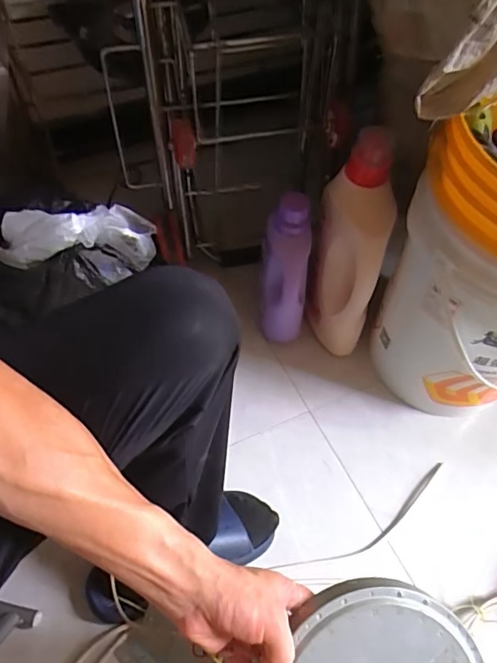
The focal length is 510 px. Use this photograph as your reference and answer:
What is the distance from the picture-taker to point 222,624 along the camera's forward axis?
0.372 m

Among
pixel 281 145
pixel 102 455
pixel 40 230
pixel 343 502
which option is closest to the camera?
pixel 102 455

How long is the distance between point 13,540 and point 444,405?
700 millimetres

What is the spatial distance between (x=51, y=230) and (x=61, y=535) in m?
0.406

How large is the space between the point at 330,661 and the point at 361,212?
1.889 feet

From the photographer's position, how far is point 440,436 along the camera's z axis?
857mm

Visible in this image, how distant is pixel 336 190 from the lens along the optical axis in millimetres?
766

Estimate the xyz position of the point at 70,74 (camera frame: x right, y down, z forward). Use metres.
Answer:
(-0.307, -0.439, 0.930)

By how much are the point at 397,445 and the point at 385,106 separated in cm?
55.8

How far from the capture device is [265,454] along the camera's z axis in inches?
32.99

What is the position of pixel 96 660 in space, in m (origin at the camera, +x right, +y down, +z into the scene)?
(-0.204, 0.441, 0.648)

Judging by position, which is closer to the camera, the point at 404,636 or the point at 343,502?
the point at 404,636

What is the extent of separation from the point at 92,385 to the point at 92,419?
27 mm

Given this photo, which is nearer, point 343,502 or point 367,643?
point 367,643

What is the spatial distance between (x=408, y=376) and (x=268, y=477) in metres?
0.285

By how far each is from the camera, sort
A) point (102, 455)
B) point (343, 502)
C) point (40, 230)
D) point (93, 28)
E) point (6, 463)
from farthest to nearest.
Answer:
point (93, 28), point (343, 502), point (40, 230), point (102, 455), point (6, 463)

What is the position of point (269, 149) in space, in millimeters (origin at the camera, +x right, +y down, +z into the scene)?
(39, -340, 1004)

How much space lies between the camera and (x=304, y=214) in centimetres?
79.4

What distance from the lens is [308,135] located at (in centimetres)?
95.4

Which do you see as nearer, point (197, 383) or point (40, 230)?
point (197, 383)

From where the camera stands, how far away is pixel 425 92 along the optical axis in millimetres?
565

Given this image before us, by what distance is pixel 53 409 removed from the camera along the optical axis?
1.235 ft

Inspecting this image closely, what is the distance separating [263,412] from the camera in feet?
2.863
